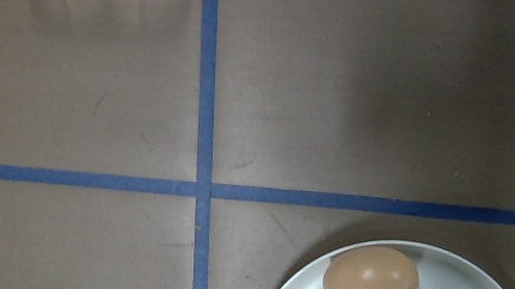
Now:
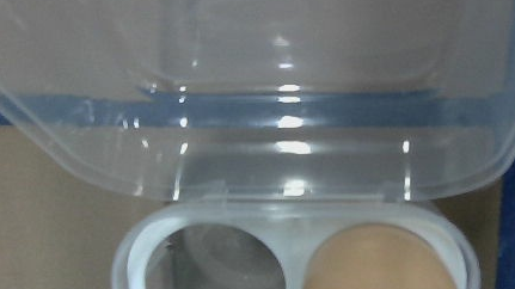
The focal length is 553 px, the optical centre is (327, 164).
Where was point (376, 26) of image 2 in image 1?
out of view
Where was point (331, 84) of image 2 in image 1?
out of view
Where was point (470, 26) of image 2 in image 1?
out of view
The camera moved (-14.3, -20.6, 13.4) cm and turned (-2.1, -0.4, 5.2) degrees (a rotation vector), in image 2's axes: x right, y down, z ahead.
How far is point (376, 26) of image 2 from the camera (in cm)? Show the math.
Match in image 1: out of view, so can't triangulate
Depth ≈ 17.1 cm
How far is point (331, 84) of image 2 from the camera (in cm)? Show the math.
Match in image 1: out of view, so can't triangulate
Depth ≈ 17.6 cm
